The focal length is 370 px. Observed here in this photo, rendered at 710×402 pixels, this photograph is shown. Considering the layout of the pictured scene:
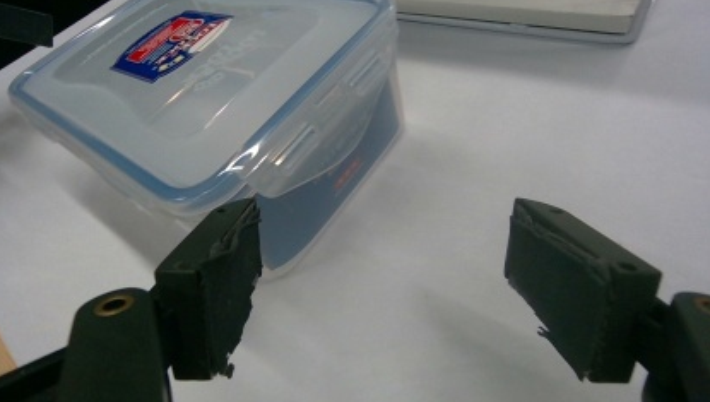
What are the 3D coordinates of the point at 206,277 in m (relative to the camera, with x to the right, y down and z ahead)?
(-0.027, 0.014, 0.066)

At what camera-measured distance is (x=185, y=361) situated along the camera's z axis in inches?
2.71

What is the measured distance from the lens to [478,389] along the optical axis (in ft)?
0.425

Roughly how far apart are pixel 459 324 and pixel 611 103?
0.133 meters

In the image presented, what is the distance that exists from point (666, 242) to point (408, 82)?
0.491ft

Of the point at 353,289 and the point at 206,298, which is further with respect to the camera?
the point at 353,289

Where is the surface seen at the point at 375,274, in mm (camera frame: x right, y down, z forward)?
(9, 32, 162)

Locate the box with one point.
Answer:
(219,100)

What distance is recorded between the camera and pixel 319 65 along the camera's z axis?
0.141 meters

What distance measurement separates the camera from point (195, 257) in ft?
0.224

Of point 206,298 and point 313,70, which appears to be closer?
point 206,298

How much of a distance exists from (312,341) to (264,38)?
5.19 inches

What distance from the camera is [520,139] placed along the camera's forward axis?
7.18 inches

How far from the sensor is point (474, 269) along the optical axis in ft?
0.502

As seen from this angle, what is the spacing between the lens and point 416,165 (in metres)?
0.189

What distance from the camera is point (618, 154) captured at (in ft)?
0.544

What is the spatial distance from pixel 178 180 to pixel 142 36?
0.390 ft

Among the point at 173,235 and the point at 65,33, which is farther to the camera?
the point at 65,33
